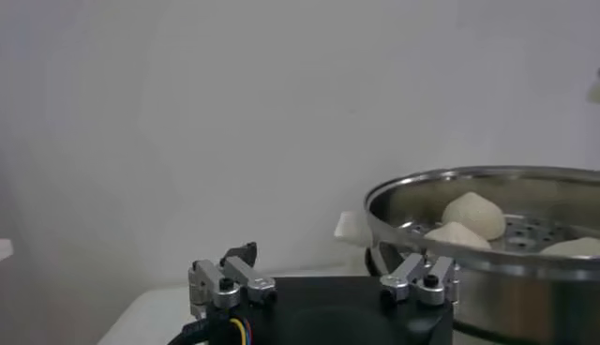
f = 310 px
* **pixel (116,135) depth from viewpoint (mm):** 610
* **sensor-to-pixel (233,233) distance (mm):** 660
* **distance from camera to pixel (42,141) (mm):** 609
* **distant one of pixel (87,302), pixel (129,15):** pixel (87,302)
* **3D distance between pixel (233,233) and pixel (305,41) (mm):** 415
* **sensor-to-pixel (219,42) distance (mm):** 579
* **measured depth of pixel (305,41) (mm):** 583
